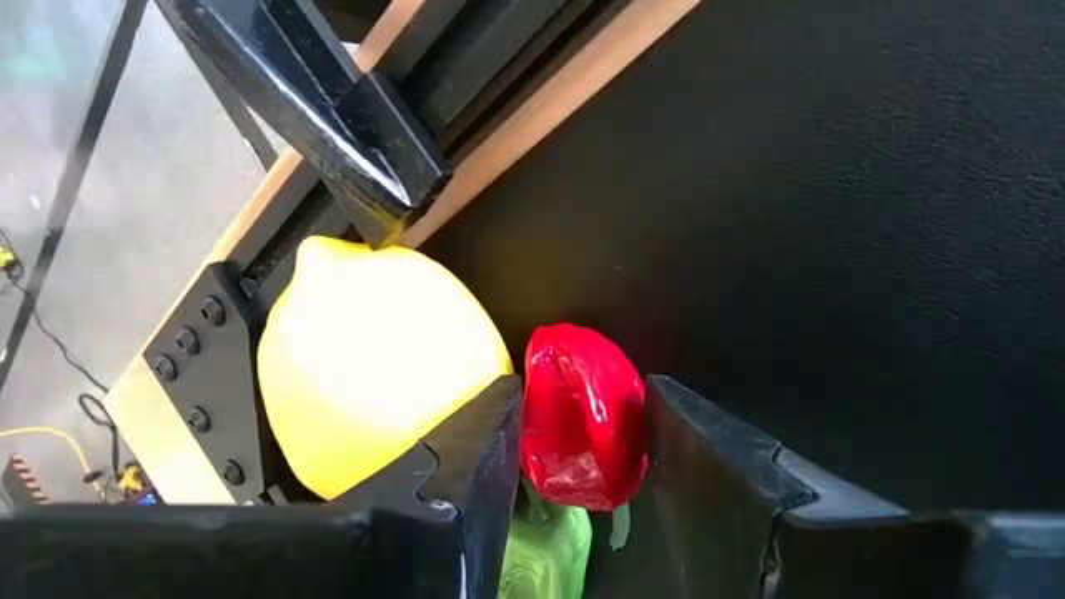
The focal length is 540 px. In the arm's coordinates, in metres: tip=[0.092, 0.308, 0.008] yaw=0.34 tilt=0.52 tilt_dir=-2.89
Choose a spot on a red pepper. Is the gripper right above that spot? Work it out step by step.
Red pepper: at (583, 423)
Going straight down, the gripper lands at: (587, 398)
Gap right in the image ≈ 0.001 m
Gap up in the image ≈ -0.004 m
Image right, in the arm's axes = (cos(yaw), sin(yaw)) = (cos(0.34), sin(0.34)) = (0.943, 0.333)
Image up, in the arm's axes = (-sin(yaw), cos(yaw)) = (-0.333, 0.943)
Move = gap right · image right + gap up · image up = 0.001 · (0.943, 0.333) + (-0.004) · (-0.333, 0.943) = (0.002, -0.003) m
New position = tip + move = (0.092, 0.308) + (0.002, -0.003) = (0.094, 0.305) m
Length of the move = √(0.002² + (-0.003)²) = 0.004 m
Lined up (within 0.02 m)? 0.004 < 0.02, so yes
